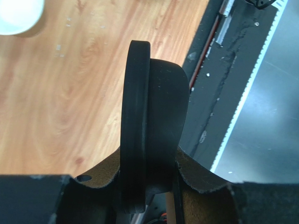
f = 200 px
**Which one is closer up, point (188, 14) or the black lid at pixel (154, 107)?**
the black lid at pixel (154, 107)

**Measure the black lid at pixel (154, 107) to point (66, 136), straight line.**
roughly 32 cm

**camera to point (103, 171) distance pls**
roughly 8 cm

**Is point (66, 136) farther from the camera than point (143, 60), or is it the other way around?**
point (66, 136)

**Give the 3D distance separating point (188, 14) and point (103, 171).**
roughly 38 cm

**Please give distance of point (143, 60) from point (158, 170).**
roughly 5 cm

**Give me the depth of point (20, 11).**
roughly 30 cm

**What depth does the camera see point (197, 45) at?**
roughly 40 cm

